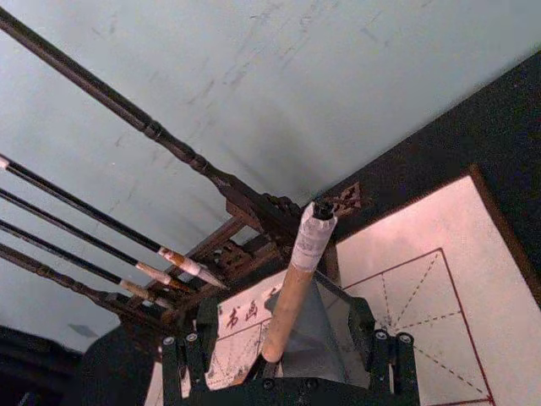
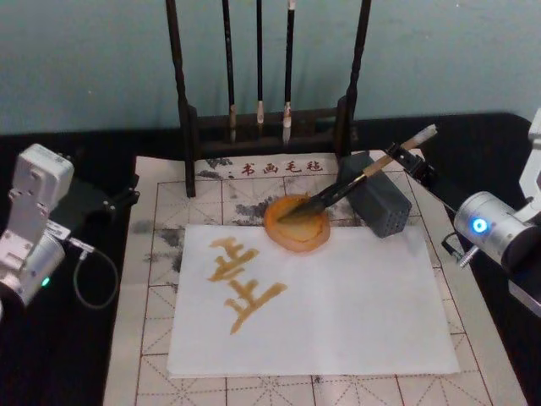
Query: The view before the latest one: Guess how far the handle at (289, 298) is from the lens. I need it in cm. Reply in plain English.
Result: The handle at (289, 298) sits about 17.3 centimetres away.
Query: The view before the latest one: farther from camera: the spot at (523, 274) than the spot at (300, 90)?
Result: no
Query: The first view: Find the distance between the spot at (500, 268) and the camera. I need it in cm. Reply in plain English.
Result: The depth is 20.6 centimetres.
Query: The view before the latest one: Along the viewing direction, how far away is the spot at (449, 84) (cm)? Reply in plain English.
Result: Roughly 31.0 centimetres from the viewpoint.
